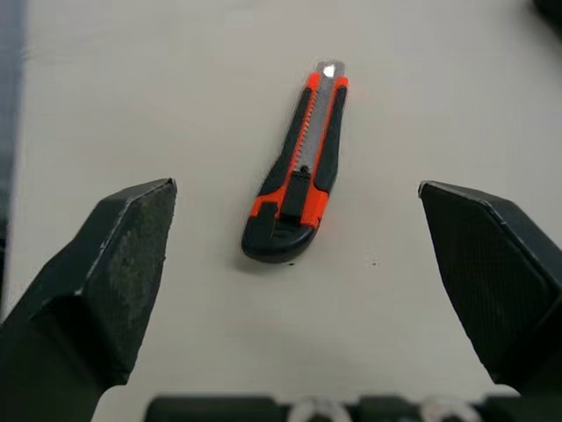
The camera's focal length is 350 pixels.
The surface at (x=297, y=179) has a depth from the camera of 199 mm.
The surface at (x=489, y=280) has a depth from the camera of 68 mm.
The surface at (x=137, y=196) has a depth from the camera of 73 mm.
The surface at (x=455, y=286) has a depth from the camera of 80 mm.
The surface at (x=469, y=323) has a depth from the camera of 74 mm.
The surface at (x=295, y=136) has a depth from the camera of 221 mm.
